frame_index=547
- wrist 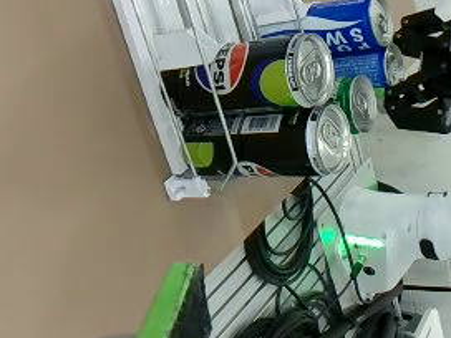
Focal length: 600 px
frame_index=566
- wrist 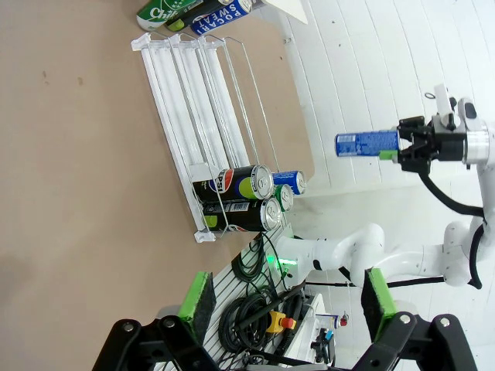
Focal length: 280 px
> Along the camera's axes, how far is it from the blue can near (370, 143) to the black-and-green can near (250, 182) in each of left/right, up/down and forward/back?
left: 9 inches, down: 3 inches, back: 3 inches
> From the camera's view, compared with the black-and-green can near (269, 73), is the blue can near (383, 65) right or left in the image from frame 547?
right
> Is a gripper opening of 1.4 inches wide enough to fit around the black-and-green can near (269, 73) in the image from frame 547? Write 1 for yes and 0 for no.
0
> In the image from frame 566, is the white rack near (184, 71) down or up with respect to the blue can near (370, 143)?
up
